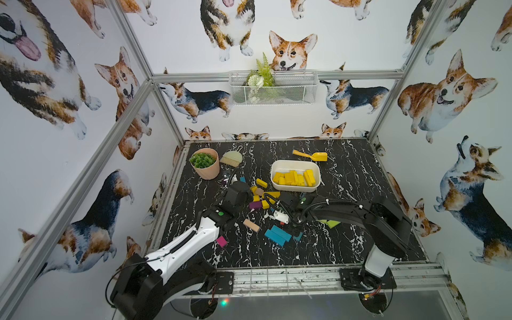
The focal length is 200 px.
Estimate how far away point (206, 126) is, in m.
1.192
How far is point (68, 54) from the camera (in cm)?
55.8
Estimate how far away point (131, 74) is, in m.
0.832
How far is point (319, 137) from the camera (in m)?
1.287
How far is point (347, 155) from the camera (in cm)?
116.9
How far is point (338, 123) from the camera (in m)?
1.202
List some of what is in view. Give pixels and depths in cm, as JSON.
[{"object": "terracotta pot with plant", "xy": [206, 162], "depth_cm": 97.5}, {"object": "artificial fern and flower", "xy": [263, 76], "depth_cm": 83.5}, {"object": "yellow toy shovel", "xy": [317, 156], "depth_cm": 115.2}]
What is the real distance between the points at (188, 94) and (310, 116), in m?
0.676
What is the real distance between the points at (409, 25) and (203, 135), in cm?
115.5
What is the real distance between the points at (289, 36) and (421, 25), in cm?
53.5
